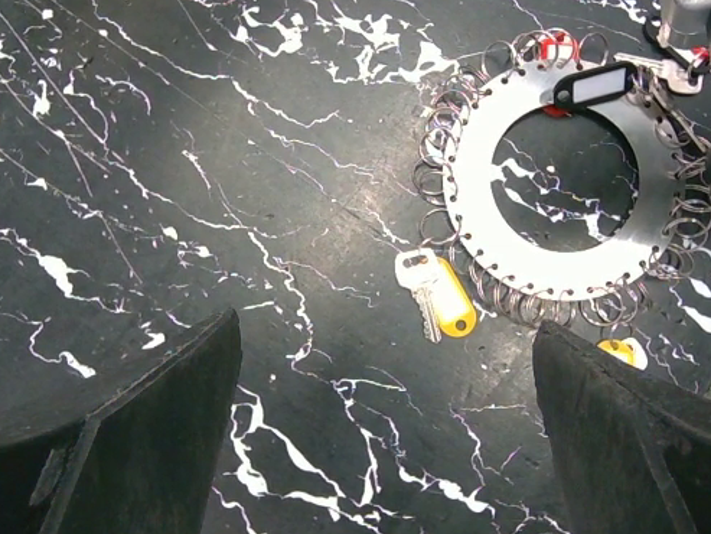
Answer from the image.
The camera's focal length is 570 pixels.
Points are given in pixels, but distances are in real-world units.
The distance of the spot at (384, 137) from the spot at (563, 472) is about 24.2 cm.
From the spot at (450, 171) to the spot at (71, 354) it is 24.1 cm.
The distance from the spot at (405, 466) to the spot at (271, 192) is 17.3 cm.
Of the spot at (563, 472) and the spot at (271, 192), the one with the larger depth is the spot at (271, 192).
The spot at (384, 137) sits 32.8 cm from the camera.
The camera sees the spot at (71, 354) at a depth of 32.9 cm.
